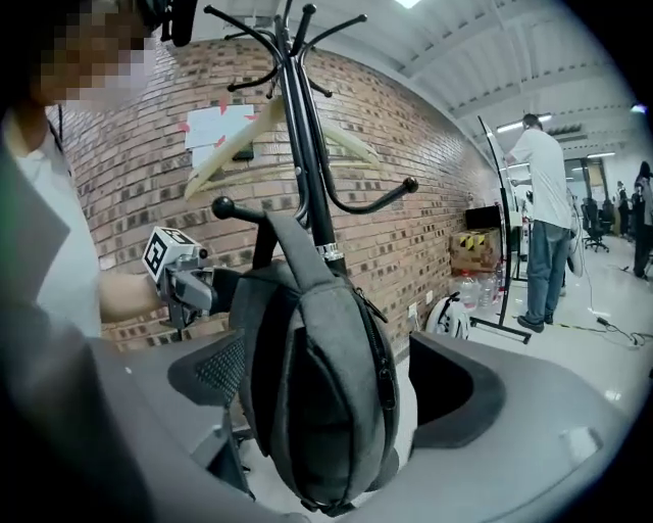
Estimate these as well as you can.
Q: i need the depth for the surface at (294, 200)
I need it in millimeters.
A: 609mm
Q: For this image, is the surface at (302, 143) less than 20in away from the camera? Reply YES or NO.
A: YES
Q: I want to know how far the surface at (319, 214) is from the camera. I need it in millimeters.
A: 207mm
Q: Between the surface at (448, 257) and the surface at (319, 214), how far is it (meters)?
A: 1.531m
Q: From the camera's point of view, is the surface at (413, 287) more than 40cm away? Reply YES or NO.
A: YES
